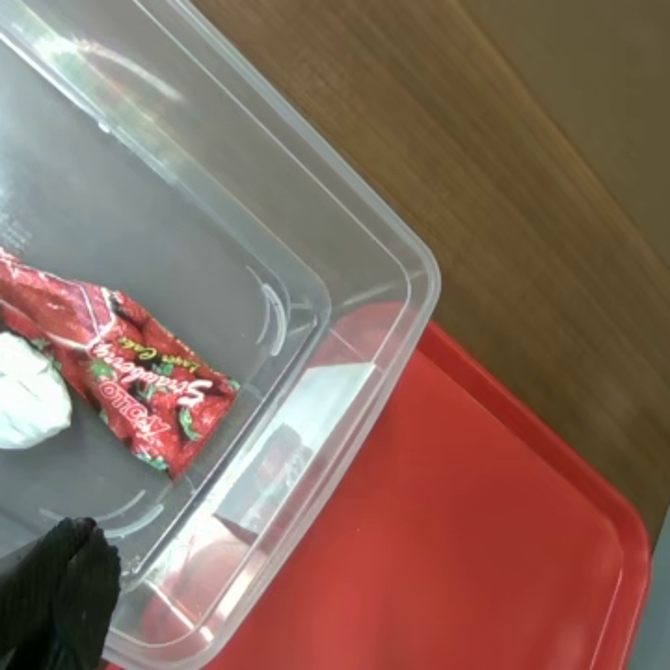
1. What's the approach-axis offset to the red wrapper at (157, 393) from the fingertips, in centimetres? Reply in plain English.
Only counting the approach direction, the red wrapper at (157, 393) is forward of the fingertip plane by 16.3 centimetres.
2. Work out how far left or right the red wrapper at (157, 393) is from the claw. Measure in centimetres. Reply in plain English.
Centering the tool tip on the red wrapper at (157, 393) calls for a sideways translation of 11.2 centimetres left.
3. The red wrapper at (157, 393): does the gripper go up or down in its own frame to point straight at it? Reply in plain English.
In the gripper frame, the vertical direction toward the red wrapper at (157, 393) is down.
